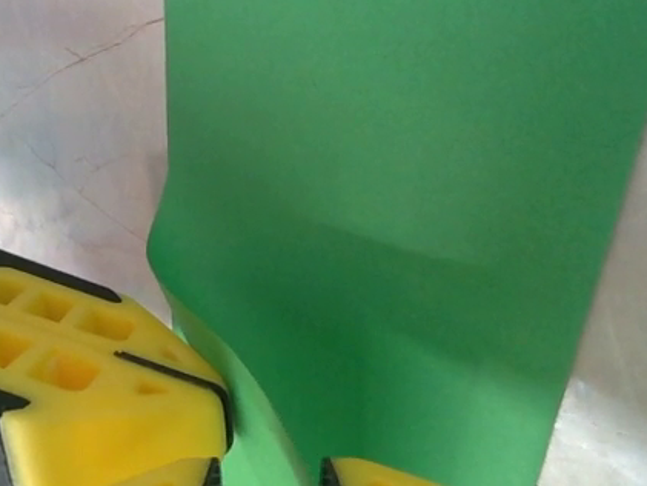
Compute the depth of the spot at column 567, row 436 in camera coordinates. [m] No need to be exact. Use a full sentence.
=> The z-distance from the camera to the spot at column 567, row 436 is 0.11 meters.
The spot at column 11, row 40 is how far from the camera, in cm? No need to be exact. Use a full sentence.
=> The z-distance from the camera to the spot at column 11, row 40 is 17 centimeters.
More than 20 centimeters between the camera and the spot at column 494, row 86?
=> No.
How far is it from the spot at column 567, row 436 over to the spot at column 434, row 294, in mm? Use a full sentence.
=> Taking depth into account, the spot at column 567, row 436 and the spot at column 434, row 294 are 33 millimeters apart.
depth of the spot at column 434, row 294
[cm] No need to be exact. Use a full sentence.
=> The camera sees the spot at column 434, row 294 at a depth of 11 centimeters.
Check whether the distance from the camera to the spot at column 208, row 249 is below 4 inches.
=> No.
